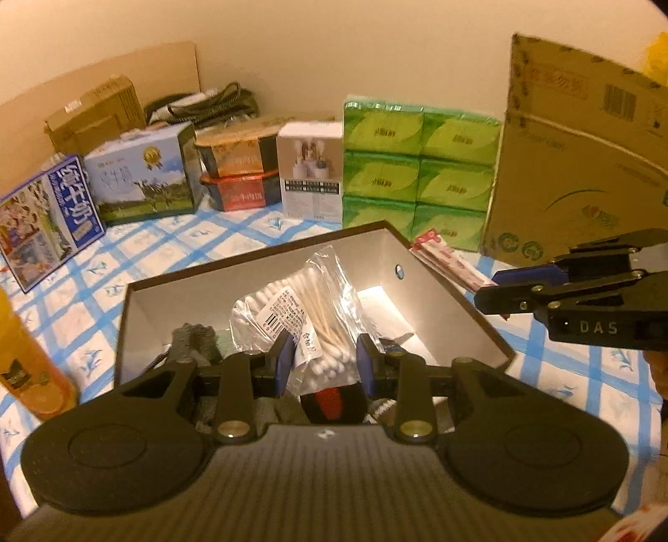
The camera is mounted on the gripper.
Going by depth from the camera, is point <446, 339> the nearer one relative to point <401, 111>?
yep
Is point <532, 318> further back in the scene than point <352, 79>?
nope
Say whether point <466, 251> is located less than 1 metre from the camera that shot this.
yep
What's the depth to point <355, 92> in m? Tell me briefly.
About 1.044 metres.
In three-dimensional space, how far apart are point <532, 318> and point <352, 79> in m? Tell me briefly.
Approximately 1.011 metres.
At what distance from the camera does point <185, 341> appear in m? Tell me briefly.
It's about 0.275 metres away.
